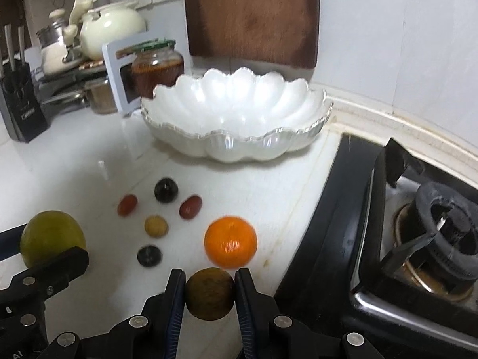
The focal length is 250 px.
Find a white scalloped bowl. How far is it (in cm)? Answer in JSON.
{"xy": [238, 116], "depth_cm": 40.2}
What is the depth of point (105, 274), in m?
0.21
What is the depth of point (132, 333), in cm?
7.0
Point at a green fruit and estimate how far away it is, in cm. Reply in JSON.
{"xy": [51, 233], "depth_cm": 12.5}
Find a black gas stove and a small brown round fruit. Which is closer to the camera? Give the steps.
Black gas stove: pixel (403, 259), depth ≈ 13.5 cm
Small brown round fruit: pixel (209, 292), depth ≈ 10.8 cm
Comparison: 10.8 < 13.5
Closer to the camera: small brown round fruit
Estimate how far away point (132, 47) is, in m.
0.40
